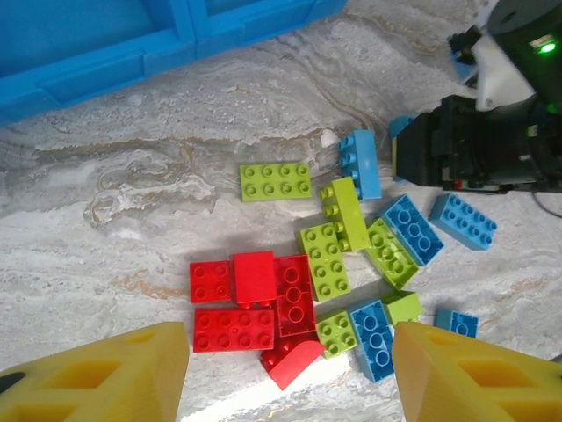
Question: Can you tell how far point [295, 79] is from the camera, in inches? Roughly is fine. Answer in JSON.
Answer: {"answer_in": 13}

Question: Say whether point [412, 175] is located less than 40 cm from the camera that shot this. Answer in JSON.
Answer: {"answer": true}

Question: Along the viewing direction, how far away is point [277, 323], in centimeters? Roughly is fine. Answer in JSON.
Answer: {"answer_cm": 28}

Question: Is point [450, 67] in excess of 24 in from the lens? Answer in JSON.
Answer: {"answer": false}

